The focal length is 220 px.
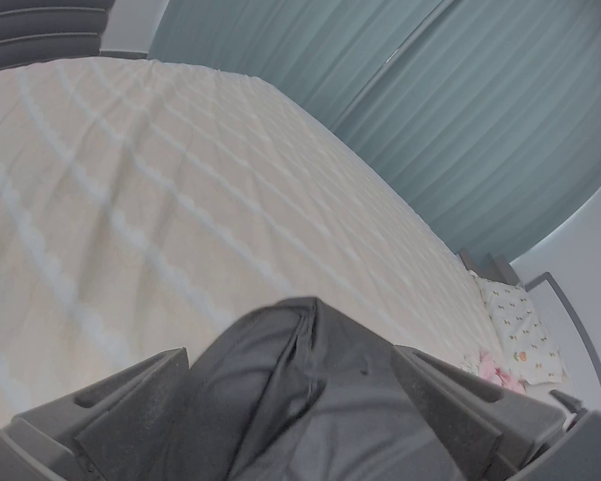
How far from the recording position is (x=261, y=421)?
13.6cm

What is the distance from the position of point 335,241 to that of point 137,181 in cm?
30.0

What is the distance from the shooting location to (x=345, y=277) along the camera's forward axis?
0.329 meters

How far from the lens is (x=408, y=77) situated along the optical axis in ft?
3.364

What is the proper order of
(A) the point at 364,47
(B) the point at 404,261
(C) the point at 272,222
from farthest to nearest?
(A) the point at 364,47 > (B) the point at 404,261 > (C) the point at 272,222

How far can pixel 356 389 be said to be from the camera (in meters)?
0.198

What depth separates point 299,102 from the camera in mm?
1278

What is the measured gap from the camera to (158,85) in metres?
0.346

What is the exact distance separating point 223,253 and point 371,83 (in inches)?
53.18

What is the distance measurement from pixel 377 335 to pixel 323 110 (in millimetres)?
1347

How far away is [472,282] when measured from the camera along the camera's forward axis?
1.052 m

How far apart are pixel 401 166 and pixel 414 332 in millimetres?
1211

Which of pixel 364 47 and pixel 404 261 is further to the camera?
pixel 364 47

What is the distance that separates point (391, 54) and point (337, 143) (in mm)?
727

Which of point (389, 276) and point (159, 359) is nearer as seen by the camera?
point (159, 359)

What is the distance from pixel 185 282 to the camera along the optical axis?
17.6cm

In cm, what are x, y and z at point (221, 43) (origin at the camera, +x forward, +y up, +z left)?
(118.4, 140.2, 53.9)

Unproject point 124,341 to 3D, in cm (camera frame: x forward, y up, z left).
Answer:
(11.8, -7.1, 12.2)

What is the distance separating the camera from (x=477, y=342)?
22.79 inches

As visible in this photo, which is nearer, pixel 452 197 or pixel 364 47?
pixel 364 47

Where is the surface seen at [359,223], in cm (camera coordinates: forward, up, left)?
(49.5, 3.9, -13.5)

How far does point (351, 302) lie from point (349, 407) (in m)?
0.142

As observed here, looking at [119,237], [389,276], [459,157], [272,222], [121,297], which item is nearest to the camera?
[121,297]
